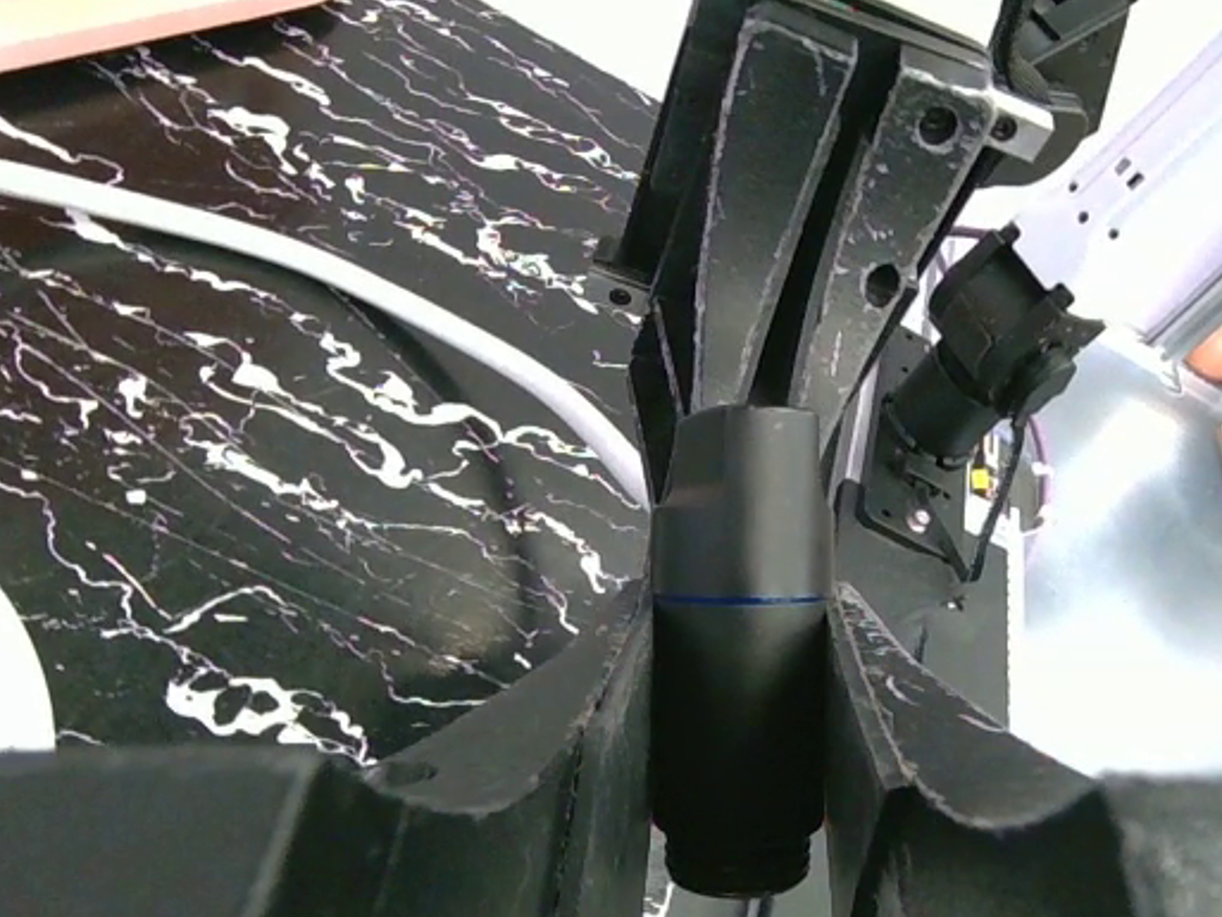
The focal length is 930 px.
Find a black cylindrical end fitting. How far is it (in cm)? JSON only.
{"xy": [742, 515], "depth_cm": 11.7}
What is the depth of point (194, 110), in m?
0.503
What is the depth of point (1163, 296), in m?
0.854
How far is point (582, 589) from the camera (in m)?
0.435
